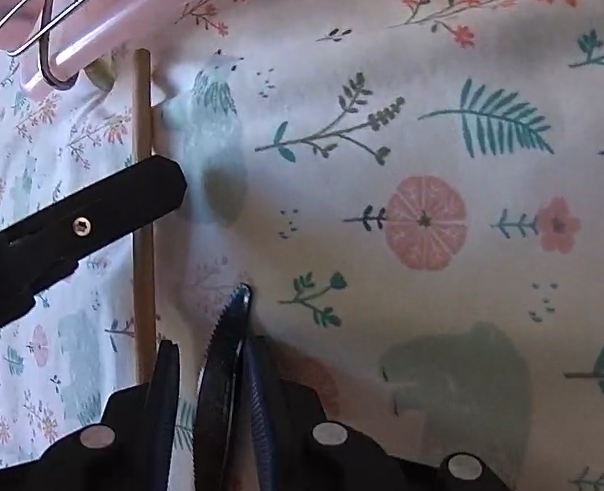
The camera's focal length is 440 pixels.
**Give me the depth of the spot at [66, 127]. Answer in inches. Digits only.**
8.1

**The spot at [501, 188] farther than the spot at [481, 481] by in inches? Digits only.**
0.9

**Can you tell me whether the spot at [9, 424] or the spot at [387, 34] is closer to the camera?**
spot at [387, 34]

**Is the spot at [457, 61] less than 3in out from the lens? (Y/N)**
N.

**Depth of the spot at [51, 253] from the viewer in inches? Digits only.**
4.1

